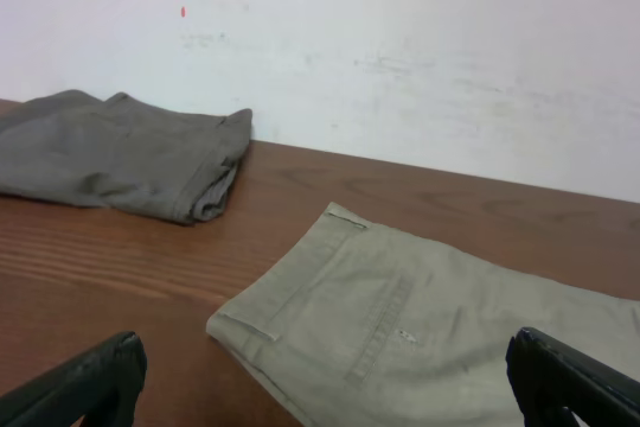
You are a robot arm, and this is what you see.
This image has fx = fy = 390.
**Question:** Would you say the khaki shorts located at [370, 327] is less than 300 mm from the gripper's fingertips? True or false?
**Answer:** True.

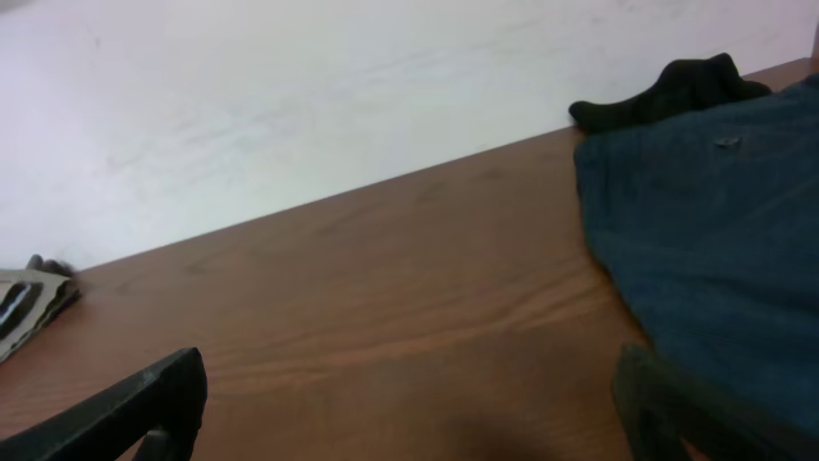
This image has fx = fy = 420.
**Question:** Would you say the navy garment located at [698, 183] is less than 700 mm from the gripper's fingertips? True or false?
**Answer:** True.

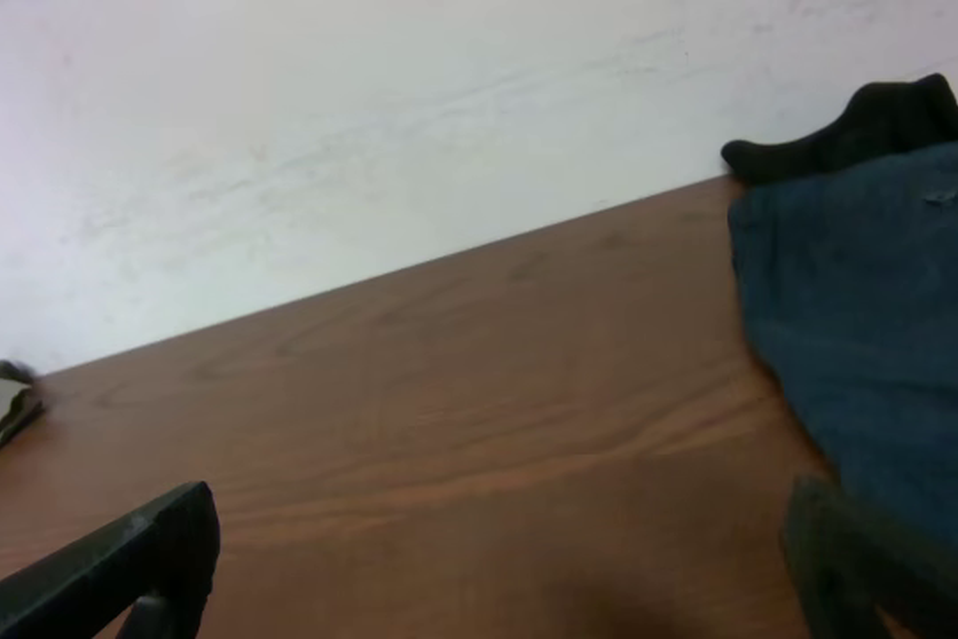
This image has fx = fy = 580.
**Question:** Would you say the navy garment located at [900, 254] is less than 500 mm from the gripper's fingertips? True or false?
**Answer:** True.

